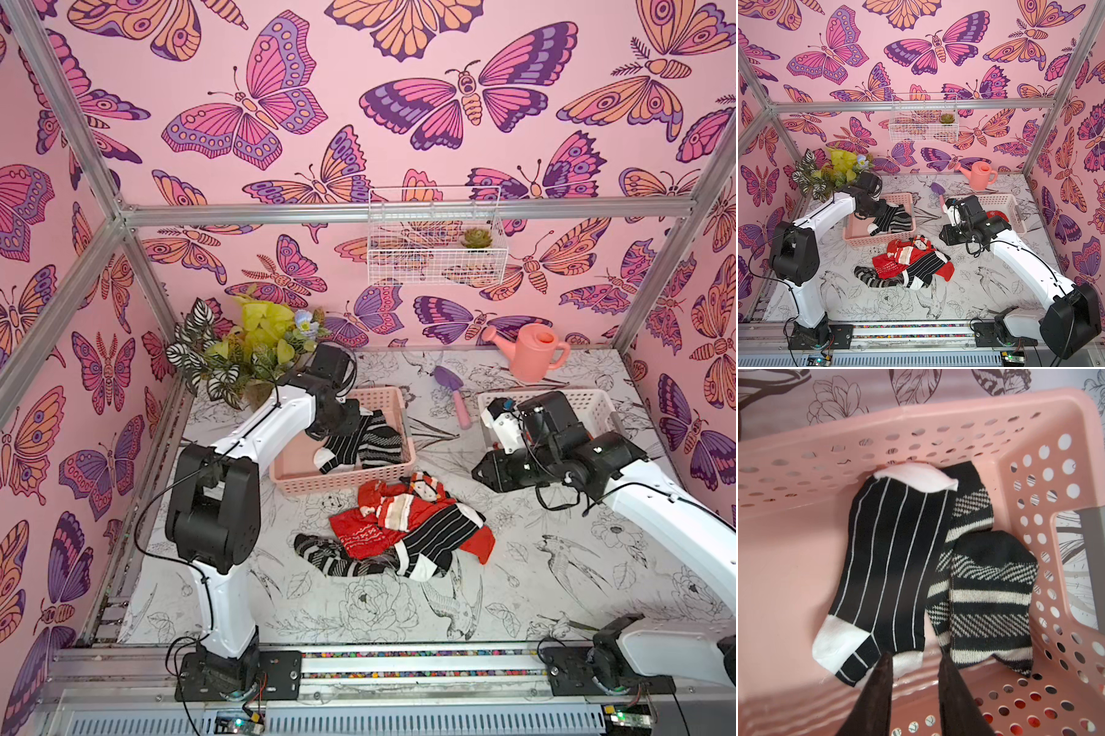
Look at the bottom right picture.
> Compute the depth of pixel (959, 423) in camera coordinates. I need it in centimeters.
11.5
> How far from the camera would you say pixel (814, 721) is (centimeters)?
17.8
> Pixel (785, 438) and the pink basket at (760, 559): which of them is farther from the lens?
pink basket at (760, 559)
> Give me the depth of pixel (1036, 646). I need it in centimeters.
20.2
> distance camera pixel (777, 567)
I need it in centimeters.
16.4
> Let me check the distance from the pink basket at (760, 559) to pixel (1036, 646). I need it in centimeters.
25.5
